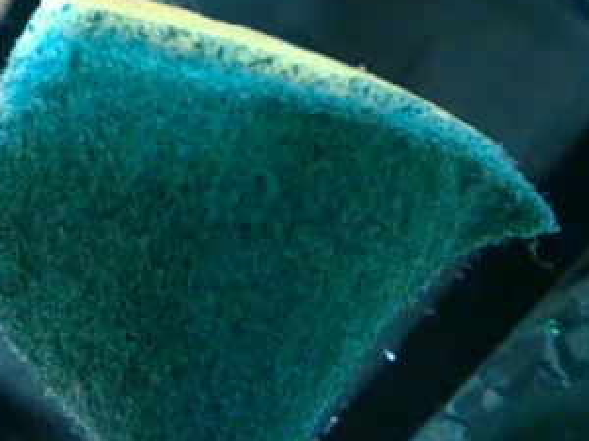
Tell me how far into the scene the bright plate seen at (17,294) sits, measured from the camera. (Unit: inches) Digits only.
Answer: not in frame
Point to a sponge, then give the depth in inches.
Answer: (228,255), 2.2 in
